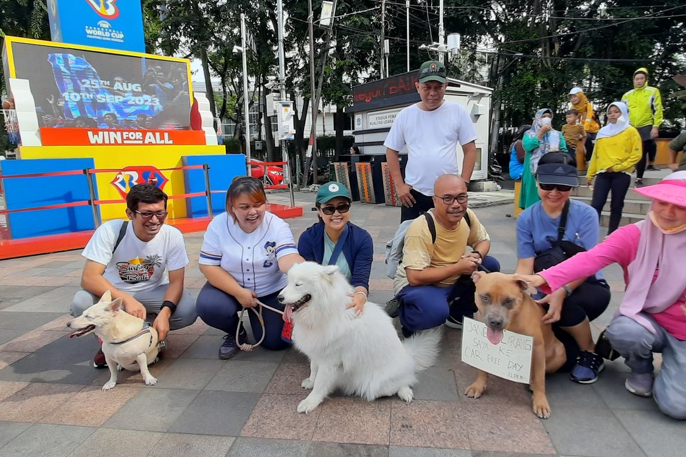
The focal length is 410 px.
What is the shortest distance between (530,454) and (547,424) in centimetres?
32

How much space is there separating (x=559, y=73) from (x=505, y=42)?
326cm

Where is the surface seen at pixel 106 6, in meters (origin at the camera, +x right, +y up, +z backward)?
(-5.06, 4.75, -8.82)

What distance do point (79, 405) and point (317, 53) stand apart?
19430mm

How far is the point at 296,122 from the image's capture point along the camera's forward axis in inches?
953

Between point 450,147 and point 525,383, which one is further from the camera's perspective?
point 450,147

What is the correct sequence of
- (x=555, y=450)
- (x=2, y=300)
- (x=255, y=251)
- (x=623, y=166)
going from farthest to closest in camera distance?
(x=623, y=166)
(x=2, y=300)
(x=255, y=251)
(x=555, y=450)

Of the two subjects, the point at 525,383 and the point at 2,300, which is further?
the point at 2,300

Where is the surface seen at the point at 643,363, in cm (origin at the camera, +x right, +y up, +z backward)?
(182, -81, -250)

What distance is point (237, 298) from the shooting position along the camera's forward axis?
316cm

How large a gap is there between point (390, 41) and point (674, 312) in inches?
838

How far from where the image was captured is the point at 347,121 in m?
29.9

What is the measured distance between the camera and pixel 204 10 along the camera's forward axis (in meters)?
19.3

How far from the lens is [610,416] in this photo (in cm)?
236

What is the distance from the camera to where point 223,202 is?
964 centimetres

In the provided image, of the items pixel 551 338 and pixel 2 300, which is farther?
pixel 2 300

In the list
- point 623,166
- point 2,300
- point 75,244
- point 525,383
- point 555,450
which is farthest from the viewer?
point 75,244

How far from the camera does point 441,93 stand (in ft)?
12.9

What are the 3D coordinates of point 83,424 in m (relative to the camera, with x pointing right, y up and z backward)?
(-1.53, -1.16, -2.45)

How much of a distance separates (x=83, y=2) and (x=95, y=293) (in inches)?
328

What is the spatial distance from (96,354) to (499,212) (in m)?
8.84

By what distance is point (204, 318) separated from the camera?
10.6ft

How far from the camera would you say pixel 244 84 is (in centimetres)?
1802
